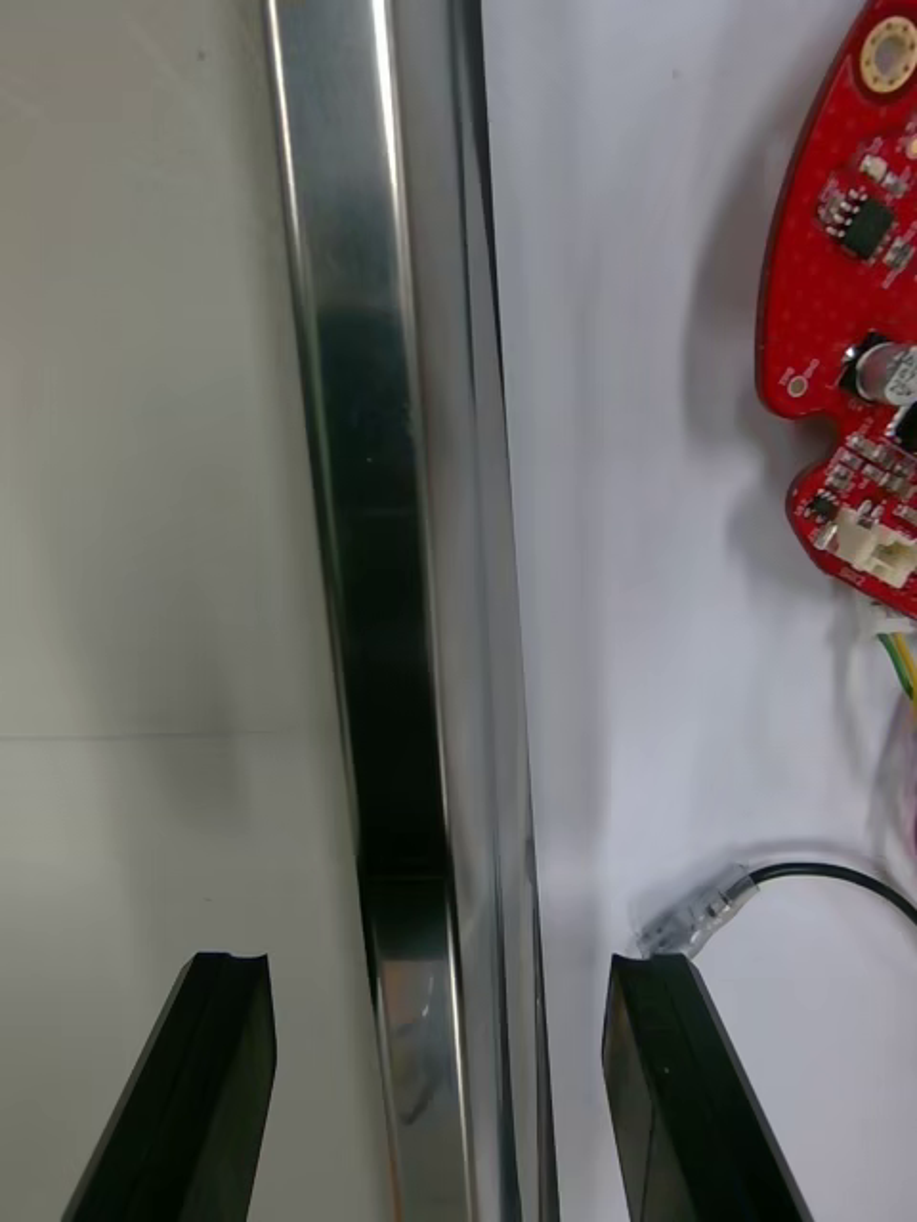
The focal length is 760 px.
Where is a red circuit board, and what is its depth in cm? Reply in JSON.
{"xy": [841, 256], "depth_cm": 7.9}
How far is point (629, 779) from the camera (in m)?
0.115
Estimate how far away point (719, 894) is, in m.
0.122
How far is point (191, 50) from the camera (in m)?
0.087
